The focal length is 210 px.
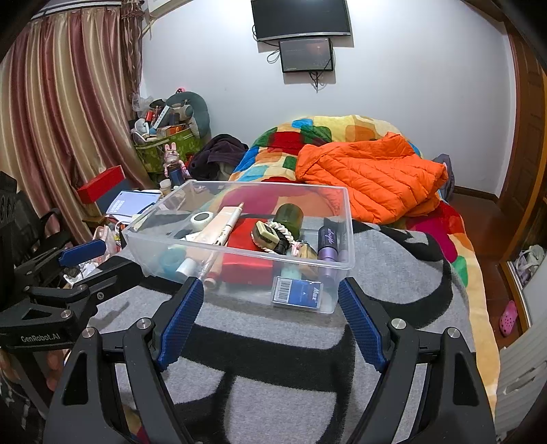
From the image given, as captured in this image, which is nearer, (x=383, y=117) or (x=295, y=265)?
(x=295, y=265)

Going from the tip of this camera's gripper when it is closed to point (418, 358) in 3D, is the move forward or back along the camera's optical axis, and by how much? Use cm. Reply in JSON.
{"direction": "back", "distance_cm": 7.3}

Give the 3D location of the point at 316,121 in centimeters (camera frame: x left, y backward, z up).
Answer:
(-21.9, -87.7, 48.9)

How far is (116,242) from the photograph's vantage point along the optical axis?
72.3 cm

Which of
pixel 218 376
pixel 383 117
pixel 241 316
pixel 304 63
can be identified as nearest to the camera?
pixel 218 376

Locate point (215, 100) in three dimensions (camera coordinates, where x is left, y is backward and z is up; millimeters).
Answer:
(486, -1654, 1167)

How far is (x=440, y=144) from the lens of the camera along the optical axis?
127.7 centimetres

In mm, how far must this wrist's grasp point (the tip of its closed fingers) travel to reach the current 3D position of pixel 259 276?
58

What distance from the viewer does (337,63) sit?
47.33 inches

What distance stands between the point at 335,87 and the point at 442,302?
1.70 metres

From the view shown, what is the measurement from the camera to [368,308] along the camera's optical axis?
0.08m

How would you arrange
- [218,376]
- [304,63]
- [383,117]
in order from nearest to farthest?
[218,376]
[304,63]
[383,117]

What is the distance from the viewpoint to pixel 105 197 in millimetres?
885

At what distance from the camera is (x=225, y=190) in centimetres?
32.9

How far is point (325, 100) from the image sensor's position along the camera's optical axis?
4.723 feet

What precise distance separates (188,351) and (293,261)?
133 millimetres

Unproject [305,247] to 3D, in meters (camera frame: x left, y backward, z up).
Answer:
(-0.045, -0.254, -0.025)

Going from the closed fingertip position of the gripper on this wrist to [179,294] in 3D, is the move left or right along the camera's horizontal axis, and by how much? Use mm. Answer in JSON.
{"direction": "left", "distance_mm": 46}

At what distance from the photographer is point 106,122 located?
4.054 feet

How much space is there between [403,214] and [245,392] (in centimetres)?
50.0

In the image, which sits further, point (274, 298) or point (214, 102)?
point (214, 102)

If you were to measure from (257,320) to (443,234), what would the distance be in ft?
1.81

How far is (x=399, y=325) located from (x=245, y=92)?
76.02 inches

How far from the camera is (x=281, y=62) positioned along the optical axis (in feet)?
4.17

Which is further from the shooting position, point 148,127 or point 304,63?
point 148,127

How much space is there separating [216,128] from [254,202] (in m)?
1.82

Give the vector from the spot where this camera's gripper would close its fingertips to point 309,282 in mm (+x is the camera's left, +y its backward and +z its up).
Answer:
(-34, -46, -11)
